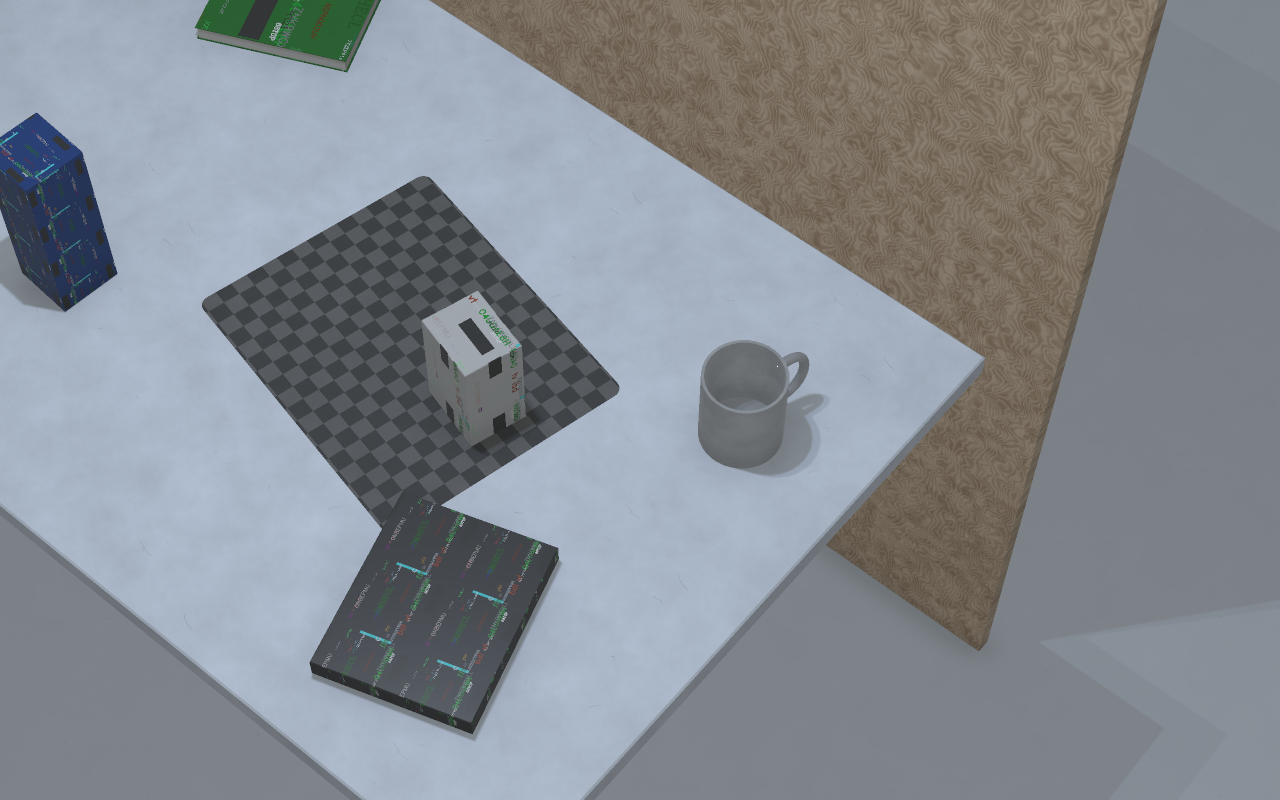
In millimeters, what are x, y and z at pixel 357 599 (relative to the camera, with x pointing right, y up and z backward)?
(-261, -184, -2192)

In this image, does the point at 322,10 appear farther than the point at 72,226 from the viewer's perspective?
Yes

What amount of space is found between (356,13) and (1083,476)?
129.2cm

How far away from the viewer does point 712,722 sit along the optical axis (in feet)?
10.20

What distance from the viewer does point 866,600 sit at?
3212 mm

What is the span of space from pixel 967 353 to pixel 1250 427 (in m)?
1.13

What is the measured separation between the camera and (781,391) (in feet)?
7.50

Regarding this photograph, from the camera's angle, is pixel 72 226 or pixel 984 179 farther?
pixel 984 179

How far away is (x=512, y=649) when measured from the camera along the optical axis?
2.18 m

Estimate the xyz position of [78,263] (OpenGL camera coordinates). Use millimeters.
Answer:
(-558, 136, -2363)

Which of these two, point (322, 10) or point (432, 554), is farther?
point (322, 10)

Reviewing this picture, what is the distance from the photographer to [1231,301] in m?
3.49

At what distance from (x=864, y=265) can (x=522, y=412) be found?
57.8cm

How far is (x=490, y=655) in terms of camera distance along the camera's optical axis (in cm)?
216.1

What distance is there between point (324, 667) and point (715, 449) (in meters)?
0.43

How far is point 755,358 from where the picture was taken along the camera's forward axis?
89.92 inches

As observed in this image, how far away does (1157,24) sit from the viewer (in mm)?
2167

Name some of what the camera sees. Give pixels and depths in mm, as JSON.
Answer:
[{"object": "box", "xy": [474, 367], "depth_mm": 2216}]
